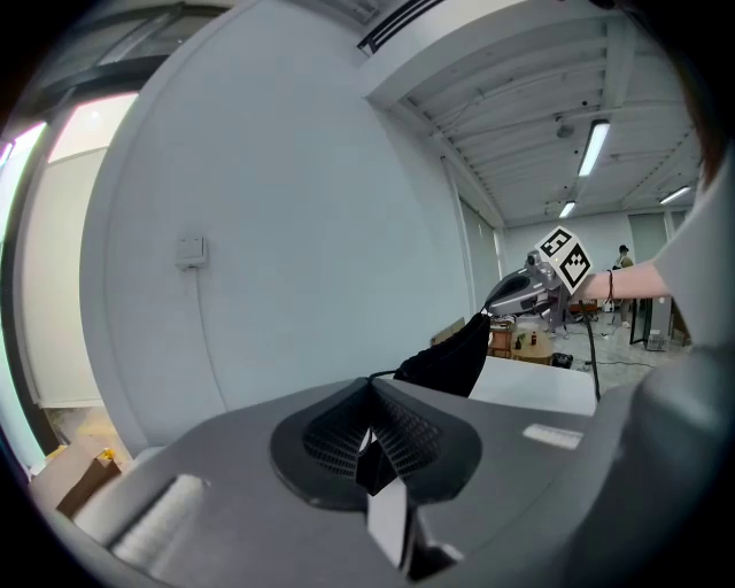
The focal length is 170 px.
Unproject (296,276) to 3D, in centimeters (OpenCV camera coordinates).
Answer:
(-23.0, -5.2, 54.7)

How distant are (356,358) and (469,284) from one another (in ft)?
4.842

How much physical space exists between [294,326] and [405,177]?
43.88 inches

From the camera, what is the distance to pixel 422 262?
1.036 meters

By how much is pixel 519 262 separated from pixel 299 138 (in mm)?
5329

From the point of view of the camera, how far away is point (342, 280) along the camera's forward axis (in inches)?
26.00

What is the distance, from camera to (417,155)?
116.4cm

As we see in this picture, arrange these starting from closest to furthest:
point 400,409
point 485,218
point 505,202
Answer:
point 400,409 → point 505,202 → point 485,218

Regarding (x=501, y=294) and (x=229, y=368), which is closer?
(x=501, y=294)

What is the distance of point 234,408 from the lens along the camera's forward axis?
380 mm

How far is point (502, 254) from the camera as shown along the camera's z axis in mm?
3824

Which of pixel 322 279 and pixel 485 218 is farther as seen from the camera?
pixel 485 218

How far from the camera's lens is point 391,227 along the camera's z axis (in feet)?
2.832

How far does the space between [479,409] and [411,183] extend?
51.02 inches

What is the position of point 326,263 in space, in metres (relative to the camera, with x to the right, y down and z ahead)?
(-0.146, -0.104, 0.620)

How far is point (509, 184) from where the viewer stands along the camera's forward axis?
2252 millimetres

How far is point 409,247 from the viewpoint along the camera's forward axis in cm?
95.8

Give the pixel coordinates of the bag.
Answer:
[450,358]
